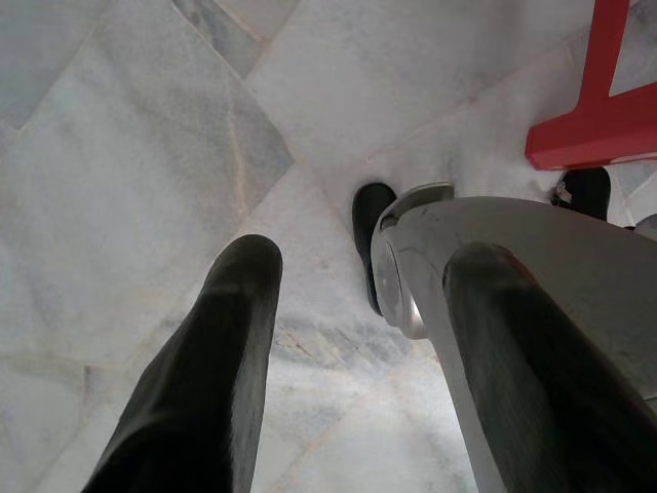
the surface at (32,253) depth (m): 0.622
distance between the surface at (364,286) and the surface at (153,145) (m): 0.365
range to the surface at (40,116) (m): 0.586
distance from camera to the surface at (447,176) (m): 0.586
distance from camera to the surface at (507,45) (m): 0.555
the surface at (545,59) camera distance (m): 0.555
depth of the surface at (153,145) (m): 0.590
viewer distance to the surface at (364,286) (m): 0.617
